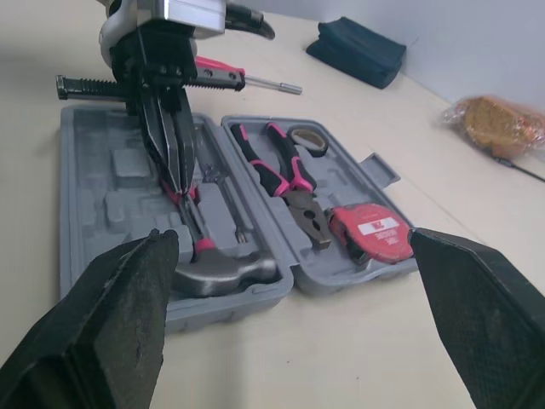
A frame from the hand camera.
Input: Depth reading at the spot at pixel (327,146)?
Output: The depth is 33.2 cm.
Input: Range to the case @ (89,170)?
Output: It's 22.3 cm away.
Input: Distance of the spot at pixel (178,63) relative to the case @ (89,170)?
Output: Somewhere around 9.3 cm.
